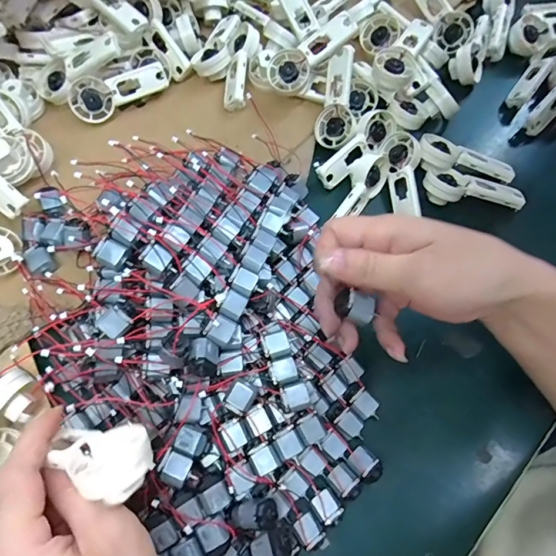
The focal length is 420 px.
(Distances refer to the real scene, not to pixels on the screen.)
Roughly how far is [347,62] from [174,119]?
0.590 feet

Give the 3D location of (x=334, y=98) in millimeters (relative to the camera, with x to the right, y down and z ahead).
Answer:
(54, -172, 398)

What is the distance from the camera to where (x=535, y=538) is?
0.33m

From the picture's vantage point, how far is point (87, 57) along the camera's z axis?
38.4cm

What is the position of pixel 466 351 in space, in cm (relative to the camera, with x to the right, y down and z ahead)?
(15.8, 6.2, 34.8)

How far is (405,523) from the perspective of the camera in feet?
1.01

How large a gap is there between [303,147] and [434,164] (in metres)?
0.13

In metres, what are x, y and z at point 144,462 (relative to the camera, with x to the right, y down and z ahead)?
(-0.069, 0.095, 0.213)

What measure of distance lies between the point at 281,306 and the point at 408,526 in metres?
0.19

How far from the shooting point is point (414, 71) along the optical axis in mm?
400

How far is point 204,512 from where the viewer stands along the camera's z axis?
0.919 ft

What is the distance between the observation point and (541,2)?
46.0cm

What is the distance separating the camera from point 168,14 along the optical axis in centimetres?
44.0

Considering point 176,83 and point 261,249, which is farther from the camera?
point 176,83

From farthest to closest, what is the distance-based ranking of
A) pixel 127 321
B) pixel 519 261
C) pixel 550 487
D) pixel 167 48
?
pixel 167 48
pixel 550 487
pixel 127 321
pixel 519 261

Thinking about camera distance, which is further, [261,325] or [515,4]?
[515,4]

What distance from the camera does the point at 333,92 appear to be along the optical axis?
0.40 metres

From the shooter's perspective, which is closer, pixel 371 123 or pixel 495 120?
pixel 371 123

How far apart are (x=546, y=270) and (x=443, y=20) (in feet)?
1.09

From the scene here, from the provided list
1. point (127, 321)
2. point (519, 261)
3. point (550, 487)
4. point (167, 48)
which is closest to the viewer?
point (519, 261)

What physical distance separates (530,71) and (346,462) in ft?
1.42

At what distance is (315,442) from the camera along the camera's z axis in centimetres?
30.2

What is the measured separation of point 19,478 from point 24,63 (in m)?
0.40
